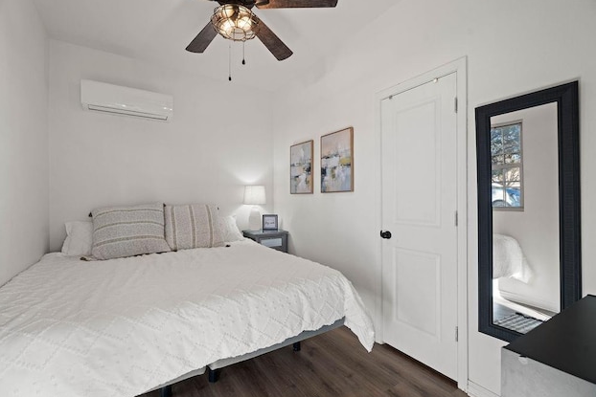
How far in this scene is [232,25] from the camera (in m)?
1.75

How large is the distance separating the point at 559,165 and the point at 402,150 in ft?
3.13

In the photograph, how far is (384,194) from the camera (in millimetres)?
2317

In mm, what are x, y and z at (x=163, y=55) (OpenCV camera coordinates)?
(-1400, -1495, 2919)

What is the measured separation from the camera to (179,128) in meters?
3.32

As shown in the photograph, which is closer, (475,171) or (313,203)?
(475,171)

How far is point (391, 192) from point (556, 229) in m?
1.04

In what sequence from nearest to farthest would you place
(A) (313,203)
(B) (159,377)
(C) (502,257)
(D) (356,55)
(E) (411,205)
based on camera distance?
(B) (159,377) → (C) (502,257) → (E) (411,205) → (D) (356,55) → (A) (313,203)

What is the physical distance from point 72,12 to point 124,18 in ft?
1.27

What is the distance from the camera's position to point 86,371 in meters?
1.10

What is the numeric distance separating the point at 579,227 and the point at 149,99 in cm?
350

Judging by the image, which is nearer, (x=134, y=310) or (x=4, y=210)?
(x=134, y=310)

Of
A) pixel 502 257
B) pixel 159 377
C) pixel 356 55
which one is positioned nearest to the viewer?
pixel 159 377

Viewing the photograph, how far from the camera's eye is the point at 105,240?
243 centimetres

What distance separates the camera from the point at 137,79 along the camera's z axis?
10.1 ft

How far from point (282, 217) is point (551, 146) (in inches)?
113

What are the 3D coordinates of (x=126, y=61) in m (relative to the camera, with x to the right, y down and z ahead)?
(-1.83, -1.47, 3.01)

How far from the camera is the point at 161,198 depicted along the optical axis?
10.5 ft

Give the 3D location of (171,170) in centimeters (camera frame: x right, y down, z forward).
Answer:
(-147, -32, 325)

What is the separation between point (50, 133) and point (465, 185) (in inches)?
141

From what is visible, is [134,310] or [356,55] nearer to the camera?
[134,310]

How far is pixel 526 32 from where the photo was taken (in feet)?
4.89

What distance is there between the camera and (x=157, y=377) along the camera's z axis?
124 centimetres
